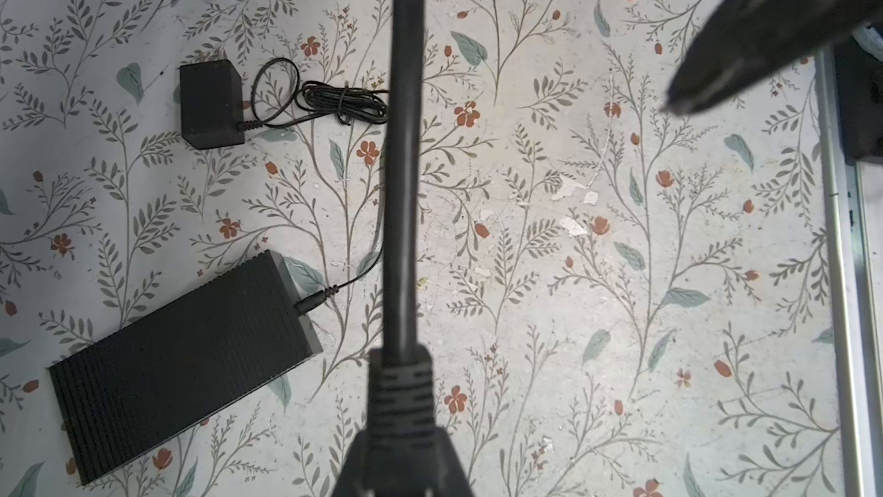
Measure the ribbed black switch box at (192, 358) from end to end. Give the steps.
Physical size ≈ 14.0 cm
Opposite edges: (65, 427), (293, 304)
Size in the image = √((293 - 65)² + (427 - 304)²) = 259 px
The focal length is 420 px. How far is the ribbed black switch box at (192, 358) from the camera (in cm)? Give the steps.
Depth = focal length · physical size / size in the image = 420 · 14.0 / 259 = 22.7 cm
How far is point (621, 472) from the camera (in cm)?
25.2
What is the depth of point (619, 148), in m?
0.30
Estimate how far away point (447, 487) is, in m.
0.07
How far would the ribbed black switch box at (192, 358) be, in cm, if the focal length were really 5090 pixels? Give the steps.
Depth = focal length · physical size / size in the image = 5090 · 14.0 / 259 = 275.1 cm
